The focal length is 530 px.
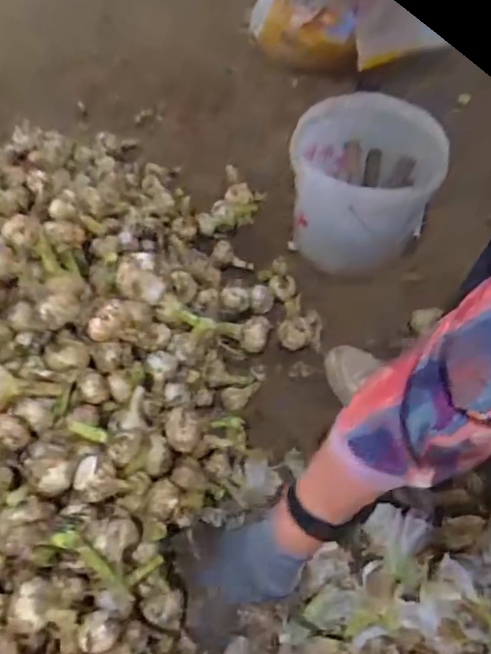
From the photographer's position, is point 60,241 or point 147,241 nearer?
point 60,241

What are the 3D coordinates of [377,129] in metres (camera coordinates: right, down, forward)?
(0.226, -0.338, 0.901)

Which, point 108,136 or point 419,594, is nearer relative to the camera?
point 419,594

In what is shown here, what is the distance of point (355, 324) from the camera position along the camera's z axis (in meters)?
0.91

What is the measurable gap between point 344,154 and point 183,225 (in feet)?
1.02

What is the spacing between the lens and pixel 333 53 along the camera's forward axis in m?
1.13

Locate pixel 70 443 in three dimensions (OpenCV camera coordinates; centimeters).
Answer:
(-21.8, 14.5, 65.4)

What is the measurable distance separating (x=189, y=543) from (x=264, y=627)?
0.14 metres

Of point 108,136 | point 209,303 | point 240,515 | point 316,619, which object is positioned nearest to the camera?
point 316,619

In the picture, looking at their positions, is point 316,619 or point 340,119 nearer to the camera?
point 316,619

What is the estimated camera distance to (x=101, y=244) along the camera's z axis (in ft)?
2.69

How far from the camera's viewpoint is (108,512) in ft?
2.17

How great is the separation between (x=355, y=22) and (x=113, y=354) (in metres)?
0.84

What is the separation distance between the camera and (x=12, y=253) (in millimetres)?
752

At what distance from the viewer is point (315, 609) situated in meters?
0.64

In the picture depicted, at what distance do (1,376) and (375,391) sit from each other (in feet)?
1.46

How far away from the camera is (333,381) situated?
796 millimetres

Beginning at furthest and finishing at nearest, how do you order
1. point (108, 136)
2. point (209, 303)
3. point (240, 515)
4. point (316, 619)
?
point (108, 136) → point (209, 303) → point (240, 515) → point (316, 619)

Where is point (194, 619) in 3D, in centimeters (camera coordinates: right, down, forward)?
(-6.4, 37.0, 66.6)

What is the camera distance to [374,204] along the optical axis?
806mm

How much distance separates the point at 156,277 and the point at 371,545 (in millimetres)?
475

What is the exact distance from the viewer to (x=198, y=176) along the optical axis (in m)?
1.18

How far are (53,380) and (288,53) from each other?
85.0 cm
